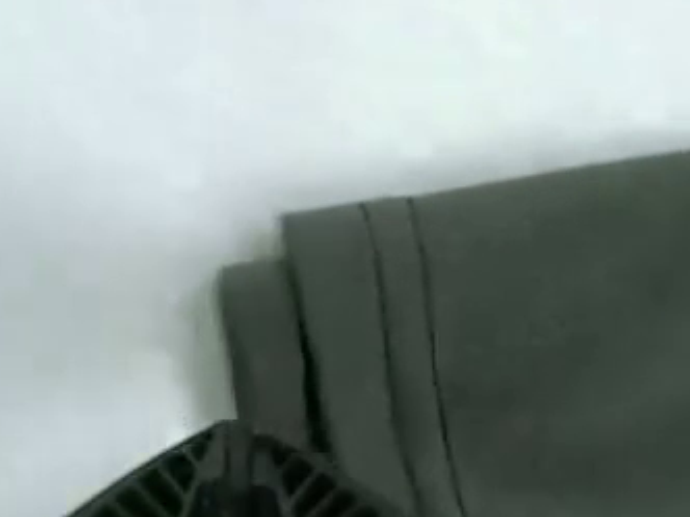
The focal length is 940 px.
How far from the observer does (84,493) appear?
158 millimetres

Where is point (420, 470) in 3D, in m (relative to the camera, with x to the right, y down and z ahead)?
(0.012, 0.035, 0.152)

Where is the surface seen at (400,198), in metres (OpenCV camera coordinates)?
(0.009, -0.009, 0.150)

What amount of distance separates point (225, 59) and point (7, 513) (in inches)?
3.39

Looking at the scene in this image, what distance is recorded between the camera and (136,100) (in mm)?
151

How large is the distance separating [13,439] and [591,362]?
97mm

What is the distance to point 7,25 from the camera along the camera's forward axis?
148 mm

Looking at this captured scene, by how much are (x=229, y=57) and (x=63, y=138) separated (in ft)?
0.10

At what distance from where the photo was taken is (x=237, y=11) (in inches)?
5.84

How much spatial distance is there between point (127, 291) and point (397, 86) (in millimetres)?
55

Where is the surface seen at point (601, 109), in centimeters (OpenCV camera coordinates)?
(4.0, -2.3, 15.2)

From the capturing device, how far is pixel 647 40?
15.0 centimetres

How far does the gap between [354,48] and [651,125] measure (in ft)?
0.16

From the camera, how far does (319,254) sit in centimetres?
14.9

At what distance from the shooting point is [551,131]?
0.15m

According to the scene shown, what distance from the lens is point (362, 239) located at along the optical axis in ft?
0.49

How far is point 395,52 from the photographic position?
0.15m

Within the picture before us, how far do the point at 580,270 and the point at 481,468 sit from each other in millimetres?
35
